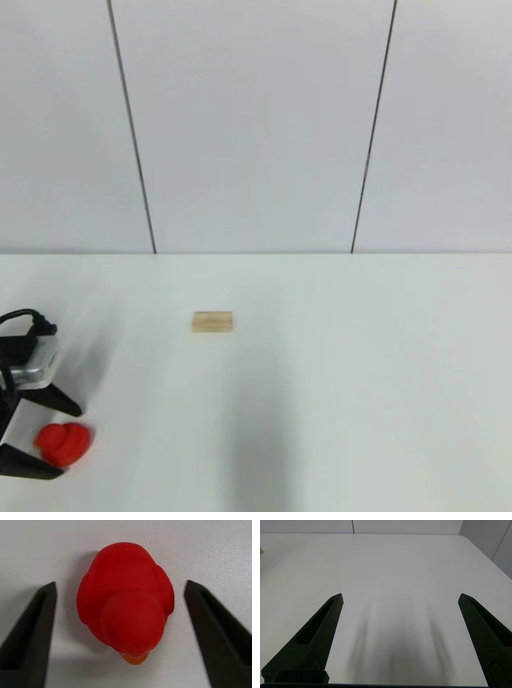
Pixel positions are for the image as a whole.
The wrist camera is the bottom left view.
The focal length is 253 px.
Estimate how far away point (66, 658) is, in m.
0.14
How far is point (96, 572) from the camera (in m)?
0.11
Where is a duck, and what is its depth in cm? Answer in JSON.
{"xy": [126, 602], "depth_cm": 9.8}
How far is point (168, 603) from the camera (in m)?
0.12
